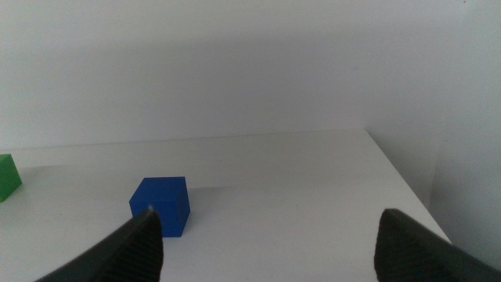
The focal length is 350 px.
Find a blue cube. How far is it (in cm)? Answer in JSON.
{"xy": [160, 205], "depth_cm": 38.9}
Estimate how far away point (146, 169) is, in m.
0.559
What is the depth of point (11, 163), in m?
0.522
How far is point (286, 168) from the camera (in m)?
0.543
